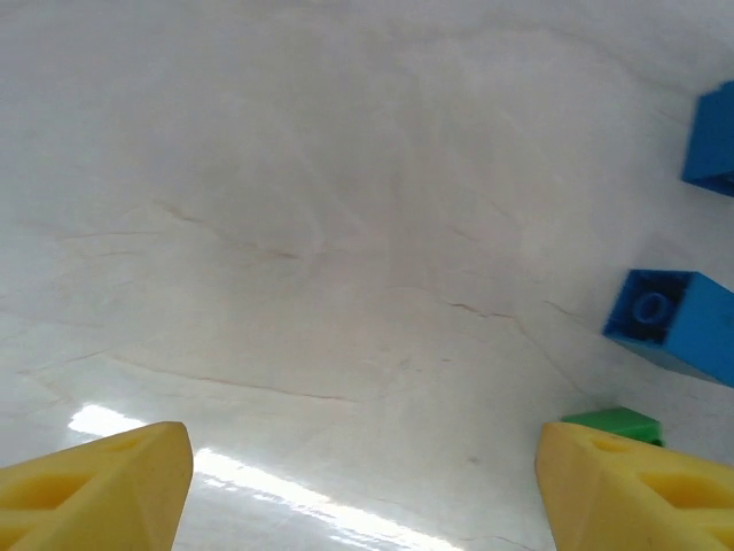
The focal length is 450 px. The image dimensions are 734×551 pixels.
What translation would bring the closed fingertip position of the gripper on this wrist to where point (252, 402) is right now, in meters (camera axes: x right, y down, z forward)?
(-0.040, 0.010, 0.069)

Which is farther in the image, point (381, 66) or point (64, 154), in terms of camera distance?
point (381, 66)

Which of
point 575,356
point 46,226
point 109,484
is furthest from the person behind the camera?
point 575,356

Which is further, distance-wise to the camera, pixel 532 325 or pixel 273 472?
pixel 532 325

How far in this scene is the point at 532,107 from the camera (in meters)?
0.181

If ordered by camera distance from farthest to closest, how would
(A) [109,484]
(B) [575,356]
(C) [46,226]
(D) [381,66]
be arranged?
(B) [575,356], (D) [381,66], (C) [46,226], (A) [109,484]

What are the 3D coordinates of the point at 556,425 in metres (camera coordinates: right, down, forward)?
(0.038, 0.028, 0.086)

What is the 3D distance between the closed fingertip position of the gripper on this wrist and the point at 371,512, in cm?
9.8

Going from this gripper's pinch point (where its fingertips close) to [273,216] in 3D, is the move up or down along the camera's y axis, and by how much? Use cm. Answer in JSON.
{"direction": "up", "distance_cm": 5.7}

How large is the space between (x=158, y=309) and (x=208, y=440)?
0.049 metres

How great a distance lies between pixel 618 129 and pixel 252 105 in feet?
0.495

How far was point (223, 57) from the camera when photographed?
15.5 cm

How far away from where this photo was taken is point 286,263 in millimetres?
163

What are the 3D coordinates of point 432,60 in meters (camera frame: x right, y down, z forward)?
(0.028, -0.083, 0.171)

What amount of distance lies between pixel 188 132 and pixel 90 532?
12.8 centimetres

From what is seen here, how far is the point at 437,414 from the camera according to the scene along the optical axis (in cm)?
17.7

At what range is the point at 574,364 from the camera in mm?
190

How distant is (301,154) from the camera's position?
0.162m

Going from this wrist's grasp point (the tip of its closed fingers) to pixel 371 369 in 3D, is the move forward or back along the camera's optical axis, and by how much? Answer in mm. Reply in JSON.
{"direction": "forward", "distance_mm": 78}

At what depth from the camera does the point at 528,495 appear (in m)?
0.187

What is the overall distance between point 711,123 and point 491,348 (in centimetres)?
13.4

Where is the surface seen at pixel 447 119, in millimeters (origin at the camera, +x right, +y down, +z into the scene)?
(34, -61, 173)

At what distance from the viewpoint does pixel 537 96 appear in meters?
0.181

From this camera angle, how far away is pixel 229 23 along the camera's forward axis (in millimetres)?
155

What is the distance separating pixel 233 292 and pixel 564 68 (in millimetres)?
159

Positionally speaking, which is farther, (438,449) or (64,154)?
(438,449)
